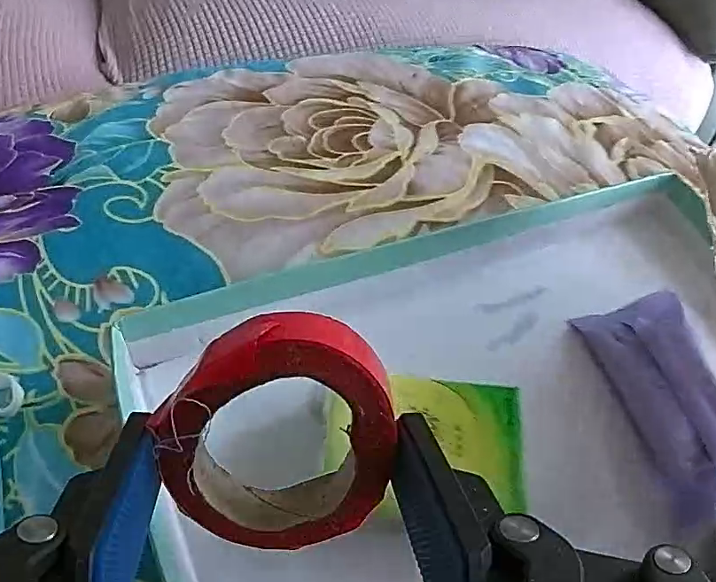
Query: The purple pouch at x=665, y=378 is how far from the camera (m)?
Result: 0.195
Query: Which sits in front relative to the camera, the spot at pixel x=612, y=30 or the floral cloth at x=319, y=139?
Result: floral cloth at x=319, y=139
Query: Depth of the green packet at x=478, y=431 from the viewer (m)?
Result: 0.163
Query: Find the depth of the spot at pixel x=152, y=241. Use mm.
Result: 228
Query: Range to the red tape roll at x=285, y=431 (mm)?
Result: 180
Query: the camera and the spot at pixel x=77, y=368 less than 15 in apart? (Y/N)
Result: Y
